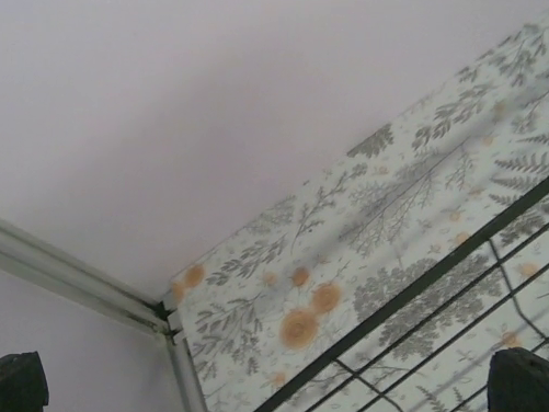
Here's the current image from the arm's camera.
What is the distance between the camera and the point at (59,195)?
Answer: Approx. 44.0 cm.
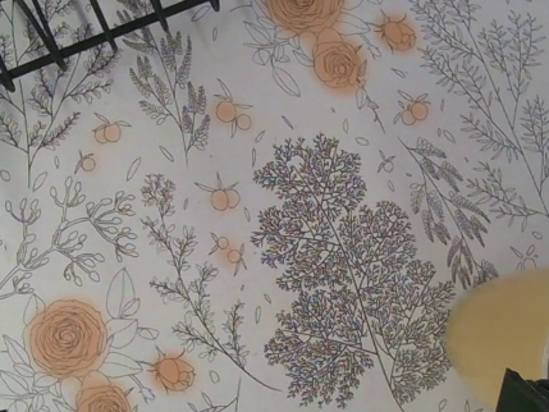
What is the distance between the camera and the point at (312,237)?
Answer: Approx. 29.5 cm.
